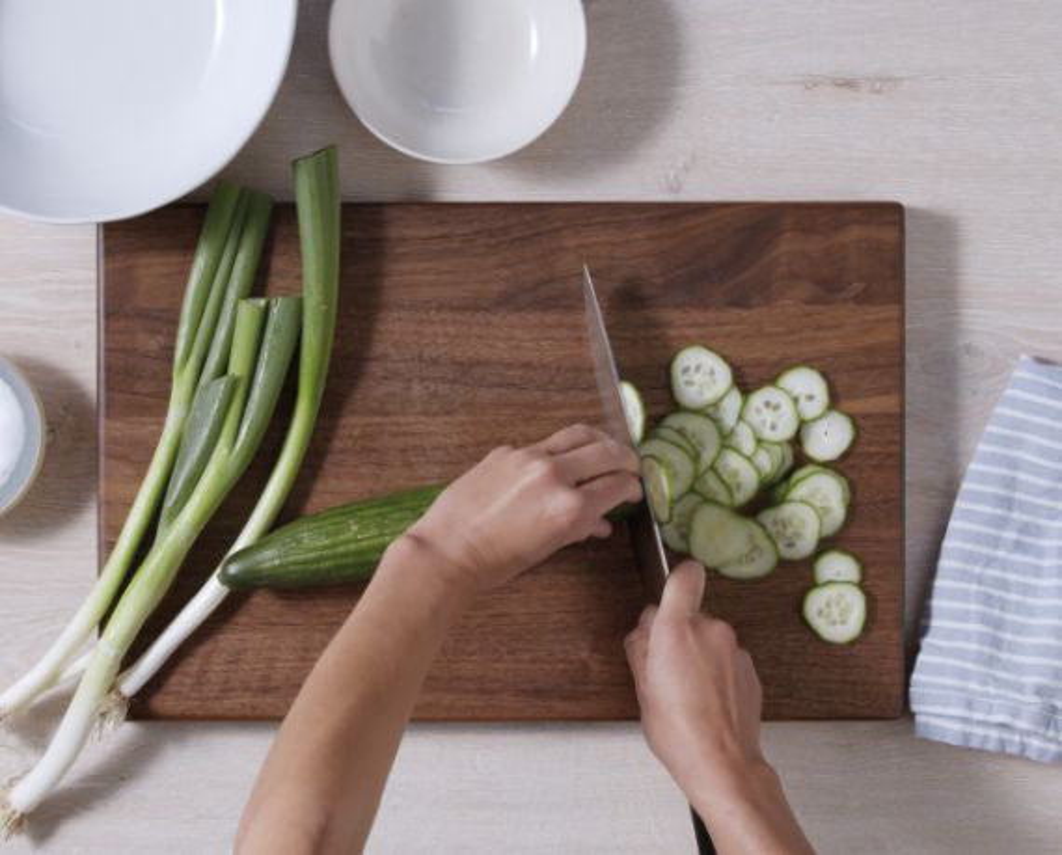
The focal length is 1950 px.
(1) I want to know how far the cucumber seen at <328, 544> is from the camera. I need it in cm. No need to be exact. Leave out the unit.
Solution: 105
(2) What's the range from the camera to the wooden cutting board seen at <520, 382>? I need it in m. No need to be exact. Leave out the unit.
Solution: 1.10
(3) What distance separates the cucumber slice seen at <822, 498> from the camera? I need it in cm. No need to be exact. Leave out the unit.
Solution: 110
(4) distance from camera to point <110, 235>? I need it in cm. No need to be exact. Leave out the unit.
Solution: 109
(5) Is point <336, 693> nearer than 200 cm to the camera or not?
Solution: Yes.
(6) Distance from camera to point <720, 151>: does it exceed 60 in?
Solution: No.
